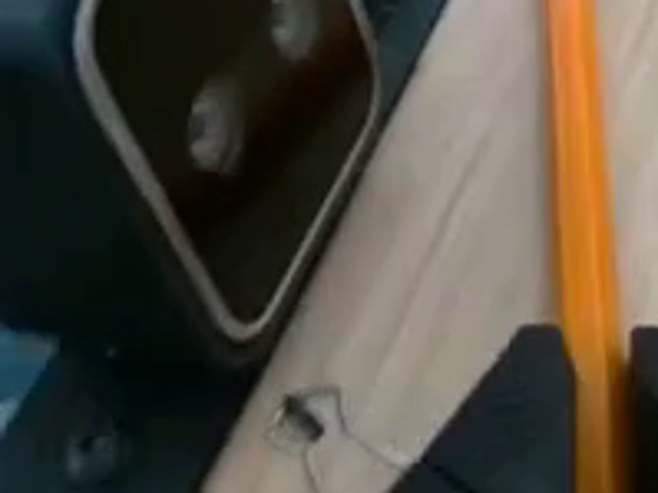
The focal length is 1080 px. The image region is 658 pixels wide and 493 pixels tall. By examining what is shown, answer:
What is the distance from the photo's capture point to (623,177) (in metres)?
0.13

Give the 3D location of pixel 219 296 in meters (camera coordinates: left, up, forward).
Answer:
(0.010, -0.005, 0.106)

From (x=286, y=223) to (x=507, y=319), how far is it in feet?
0.09

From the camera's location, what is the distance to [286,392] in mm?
119

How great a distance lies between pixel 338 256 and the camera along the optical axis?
128 mm

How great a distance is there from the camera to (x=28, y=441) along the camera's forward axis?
11.4 cm

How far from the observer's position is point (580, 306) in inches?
4.39

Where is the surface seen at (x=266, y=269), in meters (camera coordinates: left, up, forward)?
(0.006, -0.002, 0.112)

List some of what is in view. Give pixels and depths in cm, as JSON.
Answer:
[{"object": "long orange wooden pencil", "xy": [570, 87], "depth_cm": 13.3}]

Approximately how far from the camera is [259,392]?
11.8cm

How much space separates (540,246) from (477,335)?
0.01m

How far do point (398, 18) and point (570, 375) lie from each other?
0.08 metres

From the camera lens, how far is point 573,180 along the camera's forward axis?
0.12 m

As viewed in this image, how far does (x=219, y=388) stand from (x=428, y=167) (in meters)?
0.04

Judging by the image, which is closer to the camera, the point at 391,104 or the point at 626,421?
the point at 626,421

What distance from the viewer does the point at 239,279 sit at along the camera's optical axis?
10.8cm

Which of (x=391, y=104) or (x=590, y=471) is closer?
(x=590, y=471)

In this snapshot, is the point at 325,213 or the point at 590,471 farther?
the point at 325,213
